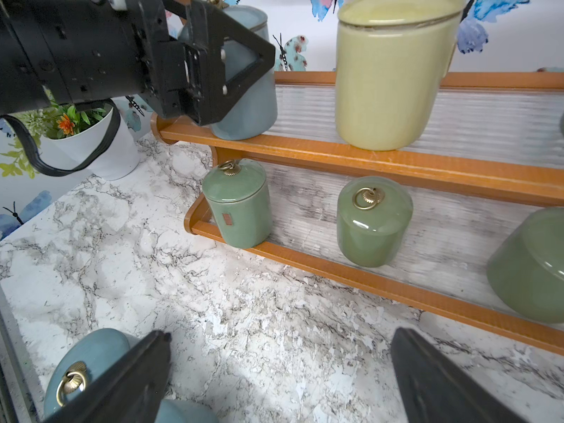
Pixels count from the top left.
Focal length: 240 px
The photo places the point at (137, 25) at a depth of 13.4 cm.
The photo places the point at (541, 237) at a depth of 19.9 cm.
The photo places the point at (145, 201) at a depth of 44.4 cm.
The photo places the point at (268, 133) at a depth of 24.9 cm.
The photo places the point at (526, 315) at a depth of 23.1 cm.
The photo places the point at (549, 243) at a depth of 19.4 cm.
